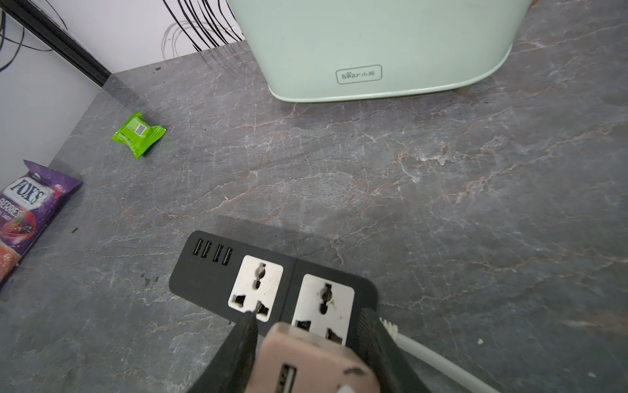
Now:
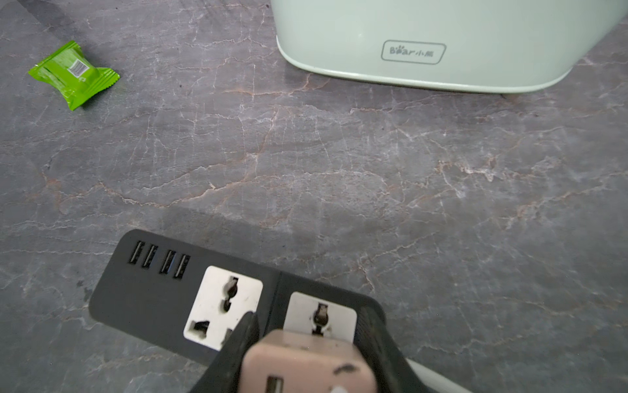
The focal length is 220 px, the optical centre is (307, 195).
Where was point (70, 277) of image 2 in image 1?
[137, 271]
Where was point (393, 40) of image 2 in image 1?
[342, 69]
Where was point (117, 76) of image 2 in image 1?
[164, 130]
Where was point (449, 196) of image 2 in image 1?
[406, 182]
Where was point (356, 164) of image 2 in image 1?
[330, 167]
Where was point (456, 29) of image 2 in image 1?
[383, 53]
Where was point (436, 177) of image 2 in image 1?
[395, 168]
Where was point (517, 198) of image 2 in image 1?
[466, 176]
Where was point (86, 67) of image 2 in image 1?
[145, 127]
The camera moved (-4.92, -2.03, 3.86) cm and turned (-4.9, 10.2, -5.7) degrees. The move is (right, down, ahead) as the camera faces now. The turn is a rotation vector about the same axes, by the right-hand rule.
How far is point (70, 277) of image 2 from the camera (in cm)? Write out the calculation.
Same point in image 1: (137, 271)
Lens distortion: small
Corrected for the turn = (137, 271) rotated by (4.9, -10.2, 5.7) degrees = (62, 240)
Parallax in y = 240 - 277 = -37 px
Pixels from centre = 240 - 195 = 45 px
Depth = (focal length * move down - pixels from centre * move ahead) / parallax = (220 * (-2.03) - 45 * 3.86) / (-37) = (-446.6 - 173.7) / (-37) = -620.3 / (-37) = 16.8 cm
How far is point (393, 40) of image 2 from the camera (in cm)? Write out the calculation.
Same point in image 1: (342, 69)
Lens distortion: small, but non-square pixels can throw off triangulation
Depth ≈ 14.3 cm
